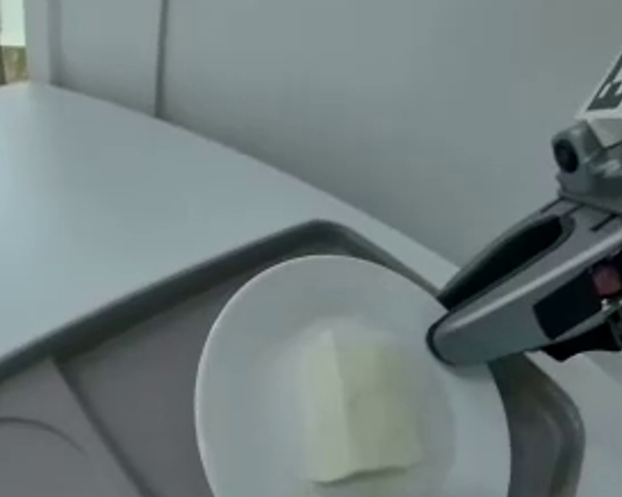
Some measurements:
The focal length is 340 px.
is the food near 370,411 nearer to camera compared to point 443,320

yep

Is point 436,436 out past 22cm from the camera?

nope

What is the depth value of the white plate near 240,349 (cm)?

Its depth is about 12.8cm.

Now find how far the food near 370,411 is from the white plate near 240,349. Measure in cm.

Close to 6.1cm.

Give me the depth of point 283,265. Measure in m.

0.153m or so.

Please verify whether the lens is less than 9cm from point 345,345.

nope

